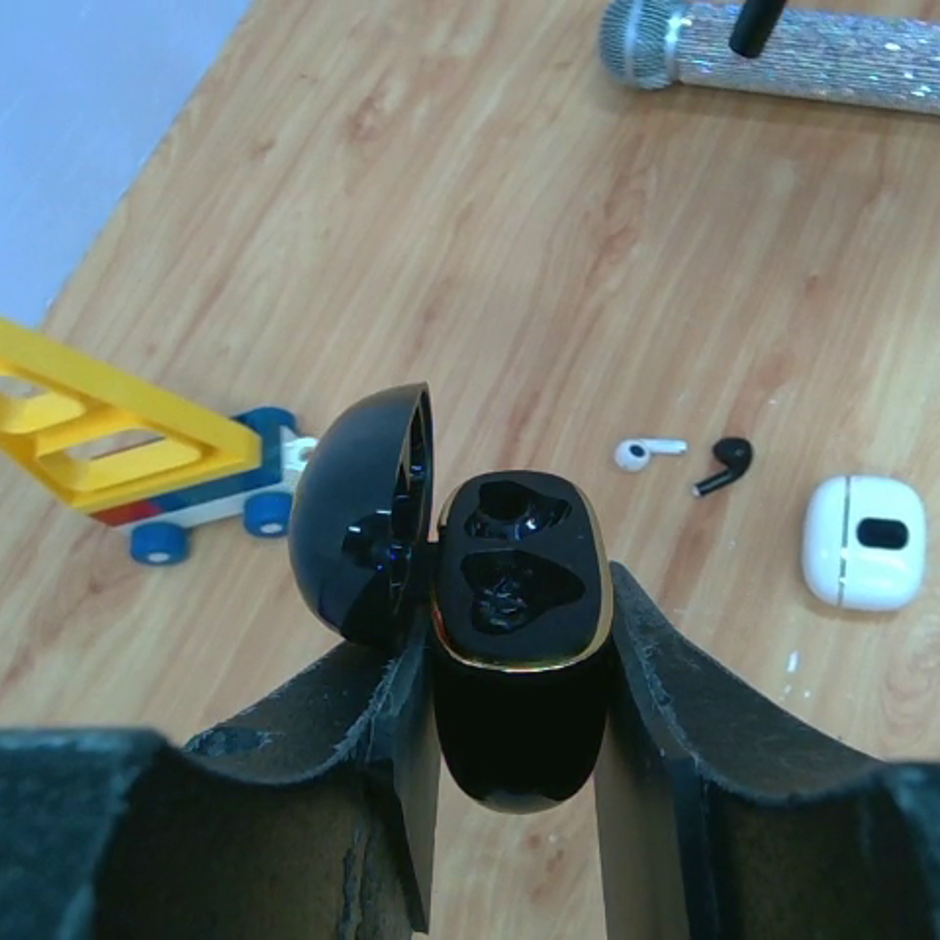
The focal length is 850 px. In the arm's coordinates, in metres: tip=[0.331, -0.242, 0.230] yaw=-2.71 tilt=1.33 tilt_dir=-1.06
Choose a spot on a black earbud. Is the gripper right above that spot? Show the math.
Black earbud: at (733, 451)
Going straight down, the gripper lands at: (524, 576)
Offset right in the image ~ 0.025 m
Offset up in the image ~ 0.117 m
Image right, in the arm's axes = (cos(yaw), sin(yaw)) = (cos(-2.71), sin(-2.71)) = (-0.908, -0.418)
Image up, in the arm's axes = (-sin(yaw), cos(yaw)) = (0.418, -0.908)
Move = offset right * image right + offset up * image up = 0.025 * (-0.908, -0.418) + 0.117 * (0.418, -0.908) = (0.026, -0.117) m
Target = tip + move = (0.331, -0.242) + (0.026, -0.117) = (0.357, -0.359) m
Distance to move = sqrt(0.026**2 + (-0.117)**2) = 0.120 m
Lined up (within 0.02 m)? 0.120 >= 0.02, so no
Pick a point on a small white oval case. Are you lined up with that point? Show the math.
Small white oval case: at (866, 514)
Going straight down, the gripper lands at: (524, 576)
Offset right in the image ~ 0.074 m
Offset up in the image ~ 0.078 m
Image right, in the arm's axes = (cos(yaw), sin(yaw)) = (cos(-2.71), sin(-2.71)) = (-0.908, -0.418)
Image up, in the arm's axes = (-sin(yaw), cos(yaw)) = (0.418, -0.908)
Move = offset right * image right + offset up * image up = 0.074 * (-0.908, -0.418) + 0.078 * (0.418, -0.908) = (-0.035, -0.102) m
Target = tip + move = (0.331, -0.242) + (-0.035, -0.102) = (0.296, -0.344) m
Distance to move = sqrt((-0.035)**2 + (-0.102)**2) = 0.108 m
Lined up (within 0.02 m)? 0.108 >= 0.02, so no
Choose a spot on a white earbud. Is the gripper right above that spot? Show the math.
White earbud: at (635, 449)
Going straight down, the gripper lands at: (524, 576)
Offset right in the image ~ -0.017 m (measured parallel to the ground, though from here the point appears right of the landing spot)
Offset up in the image ~ 0.127 m
Image right, in the arm's axes = (cos(yaw), sin(yaw)) = (cos(-2.71), sin(-2.71)) = (-0.908, -0.418)
Image up, in the arm's axes = (-sin(yaw), cos(yaw)) = (0.418, -0.908)
Move = offset right * image right + offset up * image up = -0.017 * (-0.908, -0.418) + 0.127 * (0.418, -0.908) = (0.069, -0.108) m
Target = tip + move = (0.331, -0.242) + (0.069, -0.108) = (0.400, -0.350) m
Distance to move = sqrt(0.069**2 + (-0.108)**2) = 0.128 m
Lined up (within 0.02 m)? 0.128 >= 0.02, so no
